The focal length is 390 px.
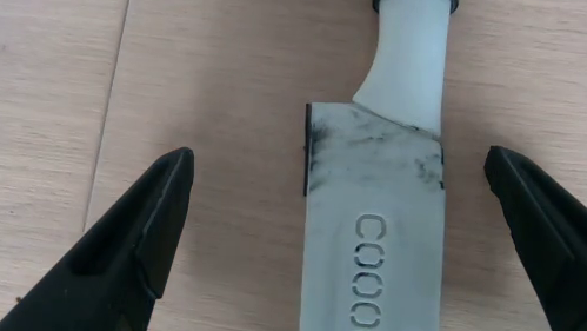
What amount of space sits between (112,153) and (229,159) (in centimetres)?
4.4

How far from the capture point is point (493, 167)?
0.395ft

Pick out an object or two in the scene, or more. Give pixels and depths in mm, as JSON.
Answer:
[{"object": "knife blade", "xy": [374, 230], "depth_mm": 112}]

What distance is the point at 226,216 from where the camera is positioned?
13.5cm

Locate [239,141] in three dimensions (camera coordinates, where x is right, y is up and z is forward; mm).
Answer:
(-19, 8, 139)

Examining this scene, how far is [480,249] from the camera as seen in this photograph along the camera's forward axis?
4.89 inches

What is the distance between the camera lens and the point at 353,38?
0.14m

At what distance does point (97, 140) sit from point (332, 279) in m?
0.10

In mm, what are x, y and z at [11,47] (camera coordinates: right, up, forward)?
(-110, 46, 154)

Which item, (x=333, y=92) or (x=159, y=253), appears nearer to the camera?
(x=159, y=253)

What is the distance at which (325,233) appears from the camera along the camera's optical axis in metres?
0.11

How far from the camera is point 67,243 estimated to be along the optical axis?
0.455 feet

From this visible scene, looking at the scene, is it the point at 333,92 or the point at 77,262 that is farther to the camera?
the point at 333,92

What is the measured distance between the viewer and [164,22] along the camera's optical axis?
0.491 feet

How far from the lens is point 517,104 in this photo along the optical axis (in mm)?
131

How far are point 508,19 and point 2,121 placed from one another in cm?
19.2

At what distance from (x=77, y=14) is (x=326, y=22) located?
0.320 ft
